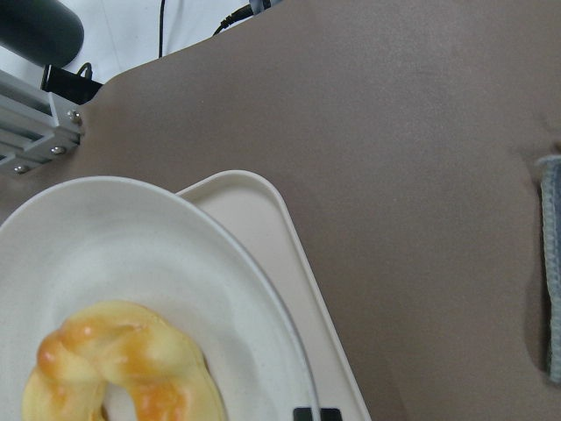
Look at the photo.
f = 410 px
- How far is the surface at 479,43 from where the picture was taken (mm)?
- 224 mm.
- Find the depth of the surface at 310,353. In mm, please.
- 223 mm.
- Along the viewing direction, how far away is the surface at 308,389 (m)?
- 0.161 m.
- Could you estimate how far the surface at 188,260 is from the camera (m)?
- 0.183 m.
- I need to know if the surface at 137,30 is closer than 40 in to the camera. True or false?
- True.
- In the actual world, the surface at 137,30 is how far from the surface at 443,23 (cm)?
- 31.8 cm.
